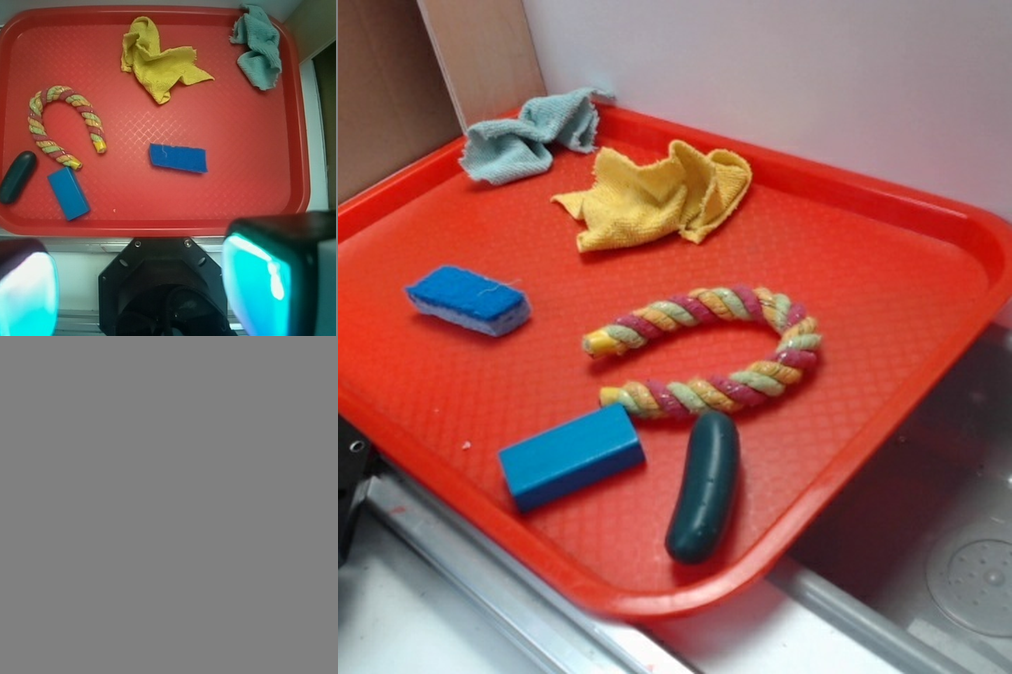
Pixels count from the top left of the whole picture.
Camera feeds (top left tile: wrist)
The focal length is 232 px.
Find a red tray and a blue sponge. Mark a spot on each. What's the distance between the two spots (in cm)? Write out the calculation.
Red tray: pixel (139, 210), depth ≈ 28.8 cm
Blue sponge: pixel (178, 158), depth ≈ 28.0 cm
Offset in the image plane ≈ 8.0 cm
Depth offset = 28.8 − 28.0 = 0.8 cm
Total distance = √(offset in the image plane² + depth offset²) = √(8.0² + 0.8²) = 8.0 cm
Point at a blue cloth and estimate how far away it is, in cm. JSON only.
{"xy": [258, 48], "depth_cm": 28.6}
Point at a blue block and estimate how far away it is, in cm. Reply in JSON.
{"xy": [69, 194], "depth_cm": 27.5}
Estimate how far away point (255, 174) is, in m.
0.297
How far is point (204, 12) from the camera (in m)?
0.297
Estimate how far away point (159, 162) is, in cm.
28.1
